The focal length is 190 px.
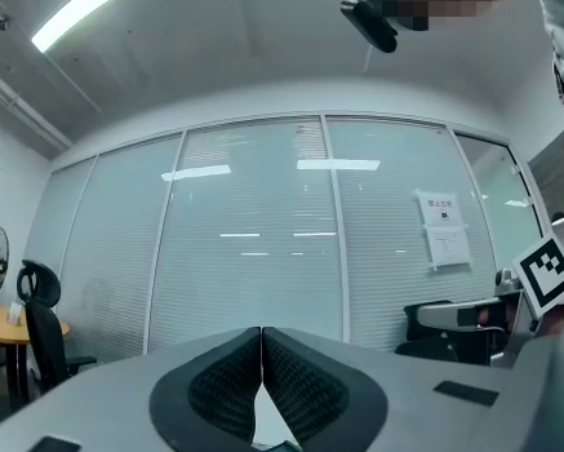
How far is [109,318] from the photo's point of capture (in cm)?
90.4

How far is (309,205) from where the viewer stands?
113.9 centimetres

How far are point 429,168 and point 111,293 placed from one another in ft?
7.76

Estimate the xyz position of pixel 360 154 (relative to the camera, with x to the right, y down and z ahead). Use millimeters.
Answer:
(546, -493, 1281)

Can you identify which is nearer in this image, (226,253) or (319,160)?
(226,253)

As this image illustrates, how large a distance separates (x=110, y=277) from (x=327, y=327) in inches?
55.32

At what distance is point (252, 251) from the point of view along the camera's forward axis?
1049 millimetres

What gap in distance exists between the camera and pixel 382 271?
3.276ft

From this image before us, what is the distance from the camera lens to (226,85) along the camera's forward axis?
1.63 metres

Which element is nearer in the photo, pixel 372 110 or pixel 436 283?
pixel 436 283

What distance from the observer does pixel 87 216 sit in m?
1.20

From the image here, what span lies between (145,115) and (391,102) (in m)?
2.36

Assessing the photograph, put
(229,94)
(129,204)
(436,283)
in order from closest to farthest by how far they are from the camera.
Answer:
(436,283), (129,204), (229,94)

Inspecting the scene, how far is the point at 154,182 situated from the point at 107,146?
97.6 cm

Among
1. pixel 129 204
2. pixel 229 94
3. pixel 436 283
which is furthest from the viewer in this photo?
pixel 229 94

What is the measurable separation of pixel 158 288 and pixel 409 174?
1.77 m

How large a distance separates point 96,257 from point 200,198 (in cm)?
94.7

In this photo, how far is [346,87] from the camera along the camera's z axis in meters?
1.57

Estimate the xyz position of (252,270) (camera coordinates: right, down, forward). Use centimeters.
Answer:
(-15.6, 23.8, 101.1)

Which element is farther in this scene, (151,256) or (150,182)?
(150,182)

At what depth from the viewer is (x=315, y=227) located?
108.8 cm

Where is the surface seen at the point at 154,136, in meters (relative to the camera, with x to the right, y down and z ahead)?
(-1.098, -0.809, 1.420)

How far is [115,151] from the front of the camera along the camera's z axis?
56.78 inches
